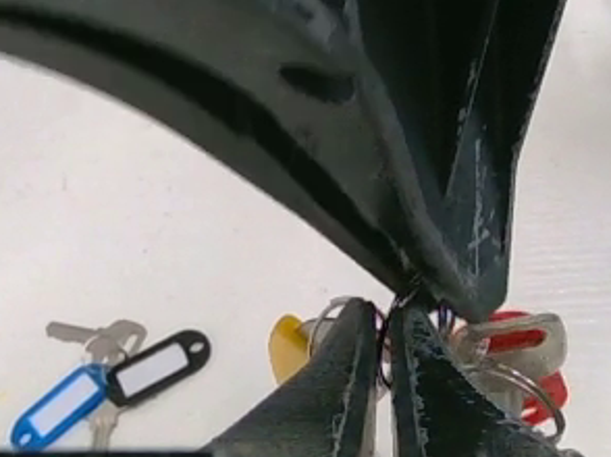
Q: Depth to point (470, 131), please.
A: I'd say 13.1 cm.
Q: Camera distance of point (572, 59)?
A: Point (572, 59) sits about 43.2 cm away.
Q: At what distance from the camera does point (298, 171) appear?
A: Depth: 11.4 cm.
